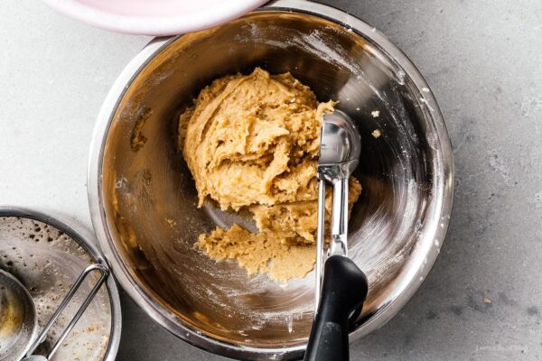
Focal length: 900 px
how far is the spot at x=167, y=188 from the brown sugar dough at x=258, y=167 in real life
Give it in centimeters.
about 8.0 cm
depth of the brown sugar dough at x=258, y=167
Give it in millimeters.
about 673 mm
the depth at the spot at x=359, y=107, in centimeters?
about 68.5 cm
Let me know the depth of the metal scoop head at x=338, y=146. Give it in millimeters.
about 665 mm
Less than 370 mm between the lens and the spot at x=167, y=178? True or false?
false
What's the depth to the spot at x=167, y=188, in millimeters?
about 705 mm
